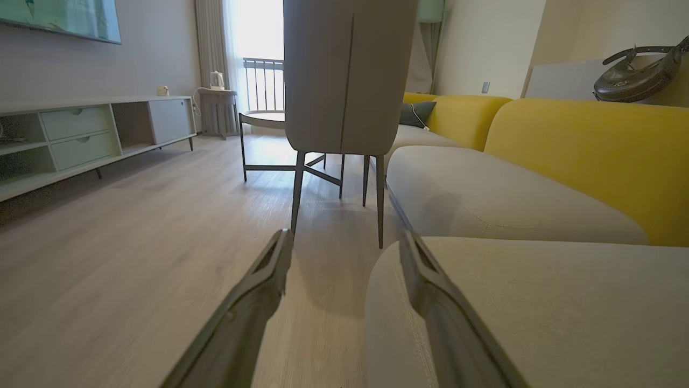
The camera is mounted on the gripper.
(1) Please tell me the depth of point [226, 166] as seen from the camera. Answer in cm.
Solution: 227.0 cm
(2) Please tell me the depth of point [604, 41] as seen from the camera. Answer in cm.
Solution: 169.0 cm
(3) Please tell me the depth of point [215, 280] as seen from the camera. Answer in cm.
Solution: 91.9 cm
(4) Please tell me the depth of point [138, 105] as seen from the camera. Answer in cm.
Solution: 197.4 cm
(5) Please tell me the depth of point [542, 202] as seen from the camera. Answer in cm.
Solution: 76.9 cm
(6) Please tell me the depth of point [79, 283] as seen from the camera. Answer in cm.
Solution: 87.2 cm
